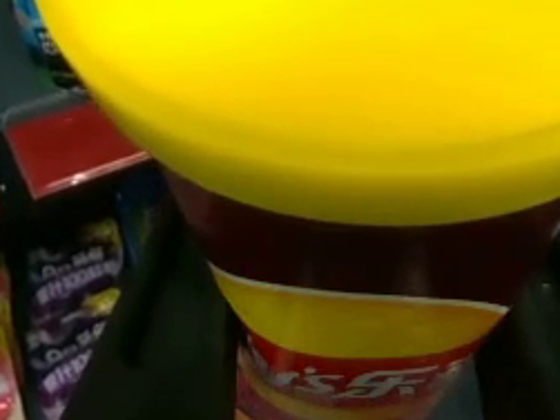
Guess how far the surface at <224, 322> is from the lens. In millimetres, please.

Estimated at 82mm.

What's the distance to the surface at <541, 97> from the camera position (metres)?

Its depth is about 0.050m.

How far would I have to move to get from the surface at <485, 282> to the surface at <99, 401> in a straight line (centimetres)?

Around 4.0cm.

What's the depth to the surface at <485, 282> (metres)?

Close to 0.067m.

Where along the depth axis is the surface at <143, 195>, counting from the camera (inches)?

Somewhere near 32.0in.

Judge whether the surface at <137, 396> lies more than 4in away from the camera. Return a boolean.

false

